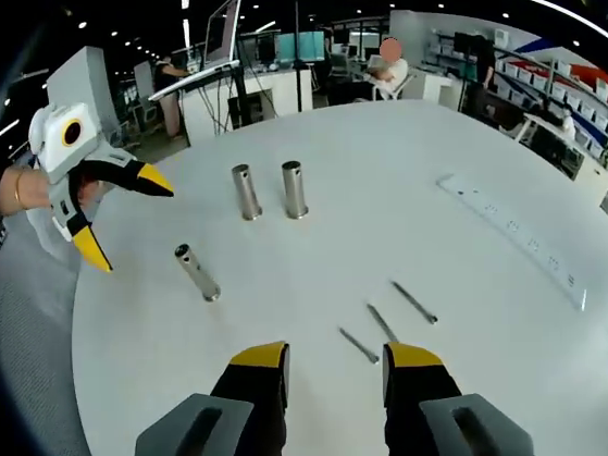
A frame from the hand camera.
Depth to the point at <484, 109>, please. Measure in centimetres.
288.7 centimeters.
Depth to the point at <319, 270>, please. Measure in centimetres.
21.0 centimeters.
Depth to the point at <240, 267>, please. Measure in centimetres.
22.0 centimeters.
Depth to the point at <177, 316>, please. Measure in centimetres.
18.3 centimeters.
Depth to the point at <207, 328>, please. Measure in centimetres.
17.4 centimeters.
